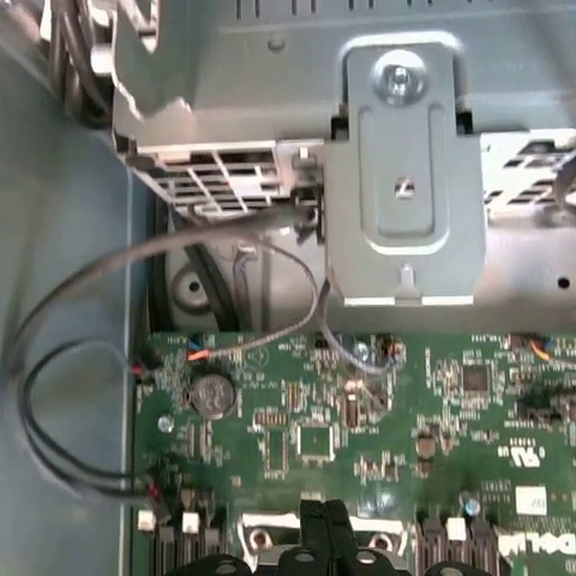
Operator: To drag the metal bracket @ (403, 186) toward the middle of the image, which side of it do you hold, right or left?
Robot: Left
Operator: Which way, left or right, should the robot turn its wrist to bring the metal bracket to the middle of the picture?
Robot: Right
